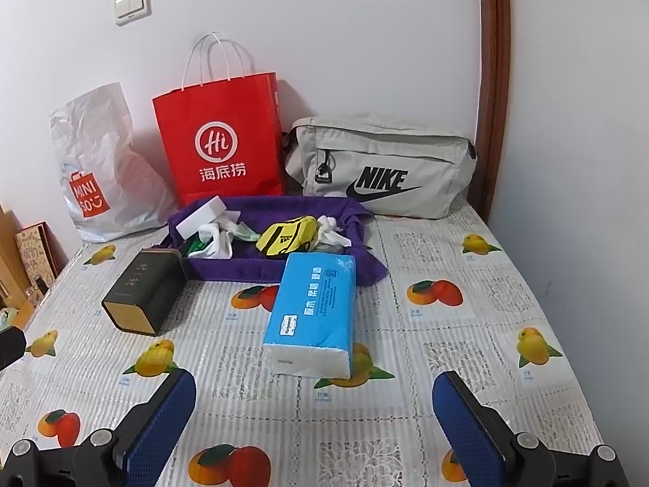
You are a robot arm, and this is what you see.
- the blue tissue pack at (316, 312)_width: 9 cm
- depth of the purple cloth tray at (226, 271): 46 cm
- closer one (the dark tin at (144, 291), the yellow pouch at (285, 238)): the dark tin
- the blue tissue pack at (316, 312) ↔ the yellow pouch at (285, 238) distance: 20 cm
